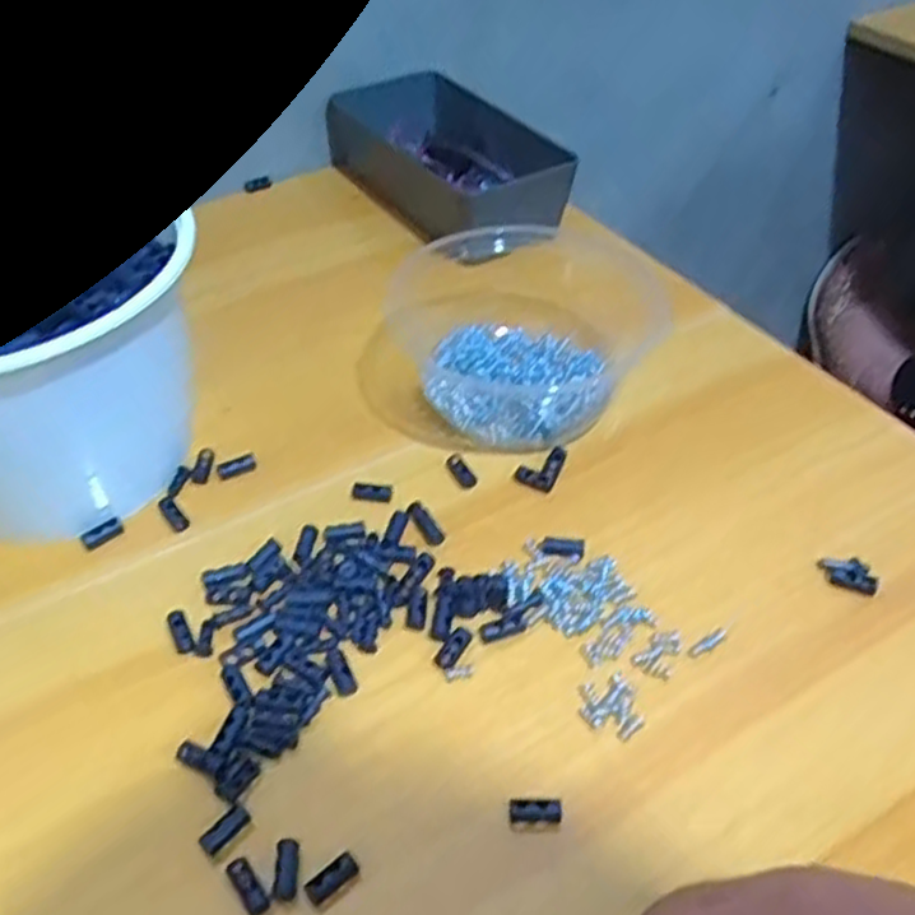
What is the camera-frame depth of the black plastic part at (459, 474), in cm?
43.5
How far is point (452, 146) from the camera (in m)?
0.60
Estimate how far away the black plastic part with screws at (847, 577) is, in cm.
38.8
